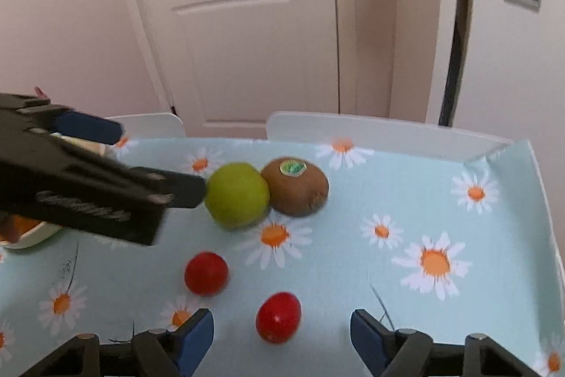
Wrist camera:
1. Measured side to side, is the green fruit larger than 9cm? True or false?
False
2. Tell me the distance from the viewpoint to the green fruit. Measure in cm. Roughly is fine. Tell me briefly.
Seen from the camera, the green fruit lies at a depth of 25cm.
